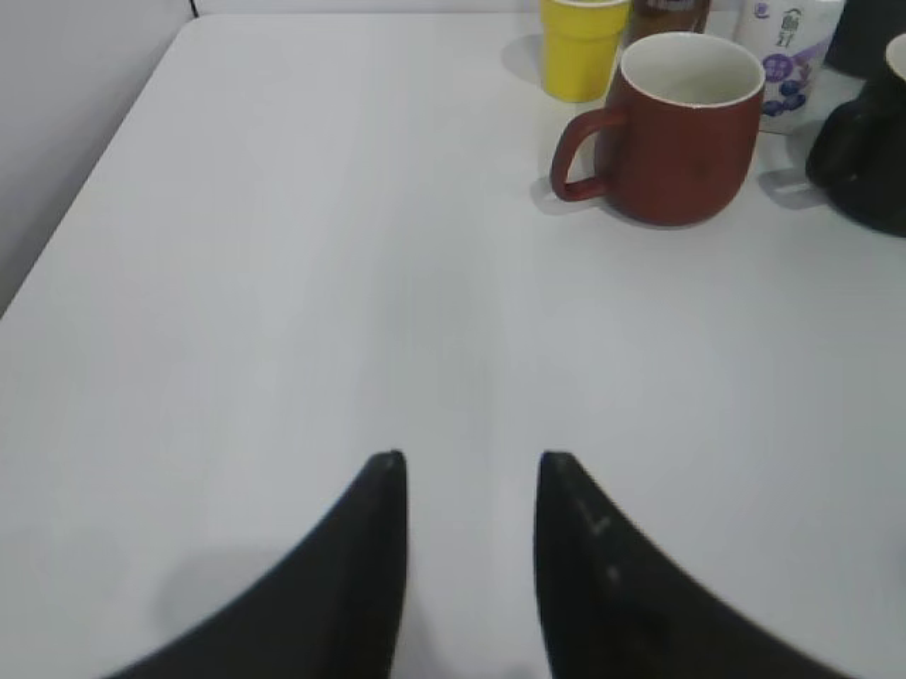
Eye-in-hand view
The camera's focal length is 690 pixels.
Looking at the gripper, is the red cup at <674, 149> off to its left or its right?
right
How far are the gripper fingertips from the small white bottle at <787, 34>? A rough figure will do. Spell it out.
four hundred twenty-two millimetres
What left-right and up-down translation of the end effector aligns it with the yellow paper cup at <583, 31>, leaving depth alone? A rough figure will do. Spell it out.
right eighty-one millimetres, up eighty-five millimetres
